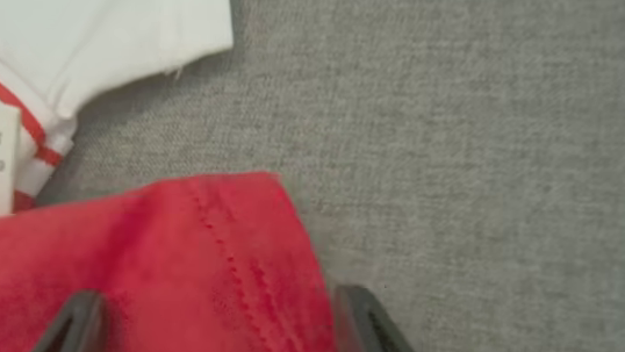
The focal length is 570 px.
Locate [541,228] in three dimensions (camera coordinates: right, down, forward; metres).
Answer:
(0.040, 0.010, 0.112)

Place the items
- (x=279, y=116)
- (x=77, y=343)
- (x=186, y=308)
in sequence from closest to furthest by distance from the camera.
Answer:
(x=77, y=343)
(x=186, y=308)
(x=279, y=116)

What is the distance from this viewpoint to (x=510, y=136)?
12.1cm

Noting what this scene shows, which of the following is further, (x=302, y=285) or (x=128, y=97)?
(x=128, y=97)

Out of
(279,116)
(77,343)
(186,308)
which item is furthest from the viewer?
(279,116)

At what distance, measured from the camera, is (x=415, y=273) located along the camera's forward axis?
11.0 centimetres

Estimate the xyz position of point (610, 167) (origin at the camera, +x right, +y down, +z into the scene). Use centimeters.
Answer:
(5.3, -0.1, 11.6)

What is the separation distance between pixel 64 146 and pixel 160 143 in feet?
0.079

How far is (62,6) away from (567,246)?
5.17 inches

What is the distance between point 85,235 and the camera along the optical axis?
0.355 ft

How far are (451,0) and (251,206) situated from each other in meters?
0.065

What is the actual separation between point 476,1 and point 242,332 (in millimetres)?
87

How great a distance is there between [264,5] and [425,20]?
3.8cm

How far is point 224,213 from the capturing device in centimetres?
11.1

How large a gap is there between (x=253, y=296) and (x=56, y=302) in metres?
0.039

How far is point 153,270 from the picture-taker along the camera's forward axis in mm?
108

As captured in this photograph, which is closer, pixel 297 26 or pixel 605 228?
pixel 605 228

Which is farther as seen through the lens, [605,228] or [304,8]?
[304,8]

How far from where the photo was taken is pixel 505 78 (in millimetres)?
127

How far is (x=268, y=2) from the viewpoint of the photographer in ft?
0.479

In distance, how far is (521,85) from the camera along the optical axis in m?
0.126

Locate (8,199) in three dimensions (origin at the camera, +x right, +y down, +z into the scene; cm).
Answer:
(-6.7, 0.4, 11.9)

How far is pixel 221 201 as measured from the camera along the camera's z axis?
113 mm
